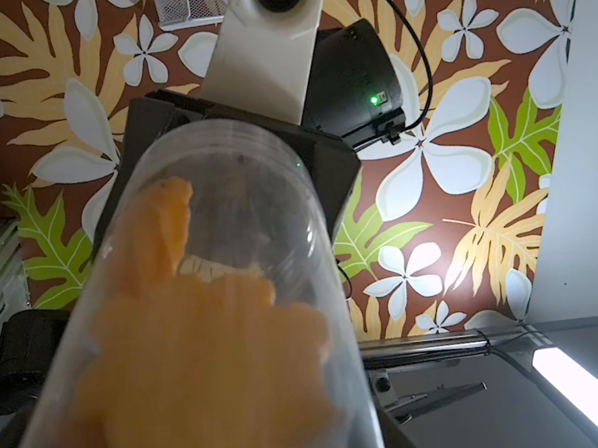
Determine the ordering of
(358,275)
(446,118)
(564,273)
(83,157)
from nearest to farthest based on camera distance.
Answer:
(83,157) < (446,118) < (358,275) < (564,273)

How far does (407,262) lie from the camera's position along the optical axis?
0.89 m

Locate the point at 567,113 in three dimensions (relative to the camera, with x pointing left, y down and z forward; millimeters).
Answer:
(-446, -184, 884)

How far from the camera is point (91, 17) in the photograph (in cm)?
61.1

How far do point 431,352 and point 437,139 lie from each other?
374 mm

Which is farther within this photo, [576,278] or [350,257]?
[576,278]

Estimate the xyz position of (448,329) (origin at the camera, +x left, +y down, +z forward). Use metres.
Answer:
(-0.271, 0.184, 0.973)

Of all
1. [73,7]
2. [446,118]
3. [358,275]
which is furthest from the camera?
[358,275]

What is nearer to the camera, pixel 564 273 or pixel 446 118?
pixel 446 118

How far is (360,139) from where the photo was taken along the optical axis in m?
0.30

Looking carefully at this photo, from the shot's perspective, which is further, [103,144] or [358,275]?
[358,275]

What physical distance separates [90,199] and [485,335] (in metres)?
0.77

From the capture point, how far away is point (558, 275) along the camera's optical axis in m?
1.04

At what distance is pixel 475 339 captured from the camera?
0.97 meters

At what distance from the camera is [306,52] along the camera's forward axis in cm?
19.2

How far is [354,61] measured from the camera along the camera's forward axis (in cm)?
27.5

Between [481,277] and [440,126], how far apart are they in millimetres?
294

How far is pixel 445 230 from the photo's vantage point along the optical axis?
890mm

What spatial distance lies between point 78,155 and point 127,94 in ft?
0.41

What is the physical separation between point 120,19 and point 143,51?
5.6 centimetres

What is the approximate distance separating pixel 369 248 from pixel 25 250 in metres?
0.60

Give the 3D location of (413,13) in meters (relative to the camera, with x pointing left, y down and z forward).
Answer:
(-0.171, -0.311, 0.737)

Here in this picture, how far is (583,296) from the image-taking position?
43.28 inches
